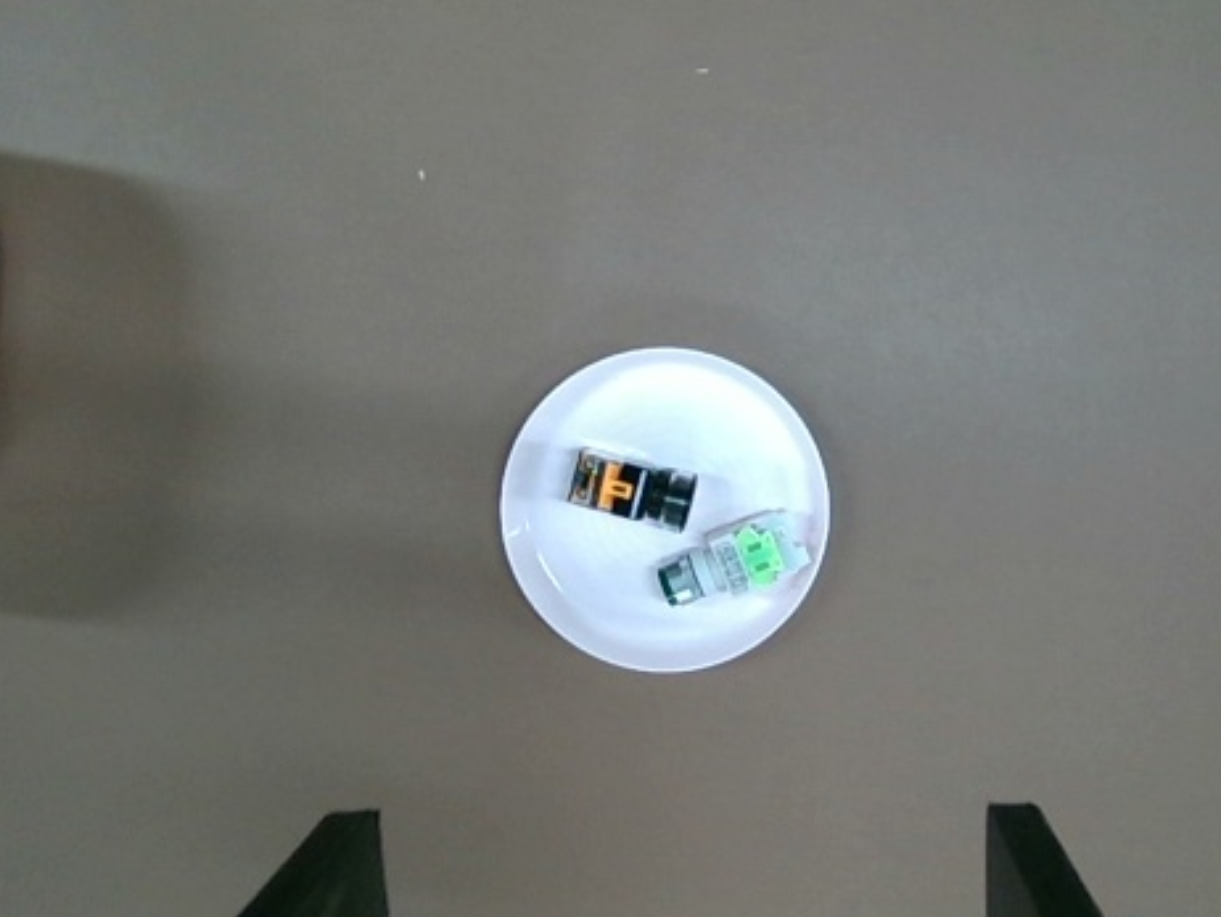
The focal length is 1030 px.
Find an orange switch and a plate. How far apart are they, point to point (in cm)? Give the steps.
Orange switch: pixel (632, 490), depth ~ 56.7 cm
Plate: pixel (548, 582), depth ~ 58.2 cm
Offset in the image plane ~ 7.3 cm
Depth offset = 58.2 - 56.7 = 1.5 cm
Straight-line distance = sqrt(offset in the image plane**2 + depth offset**2) = sqrt(7.3**2 + 1.5**2) = 7.5 cm
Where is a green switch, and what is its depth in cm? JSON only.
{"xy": [733, 569], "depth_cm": 57.0}
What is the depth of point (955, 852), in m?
0.62
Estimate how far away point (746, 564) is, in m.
0.57
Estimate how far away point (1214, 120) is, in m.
0.58
